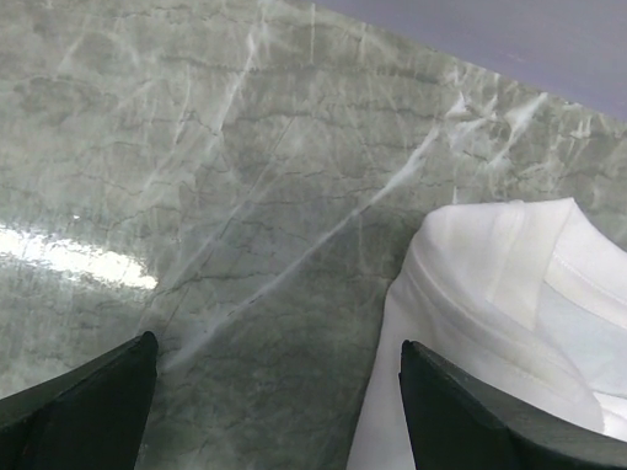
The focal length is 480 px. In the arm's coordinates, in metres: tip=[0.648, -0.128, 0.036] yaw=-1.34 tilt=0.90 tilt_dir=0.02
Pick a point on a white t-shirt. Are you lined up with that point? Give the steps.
White t-shirt: pixel (514, 289)
Going straight down, the gripper lands at: (268, 344)
Error right in the image: about 0.091 m
Error up in the image: about 0.019 m
Image right, in the arm's axes = (cos(yaw), sin(yaw)) = (cos(-1.34), sin(-1.34)) = (0.229, -0.973)
Image up, in the arm's axes = (-sin(yaw), cos(yaw)) = (0.973, 0.229)
Move = error right * image right + error up * image up = 0.091 * (0.229, -0.973) + 0.019 * (0.973, 0.229) = (0.039, -0.084) m
New position = tip + move = (0.648, -0.128) + (0.039, -0.084) = (0.687, -0.212) m
Length of the move = sqrt(0.039^2 + (-0.084)^2) = 0.093 m
Lined up (within 0.02 m)? 0.093 >= 0.02, so no
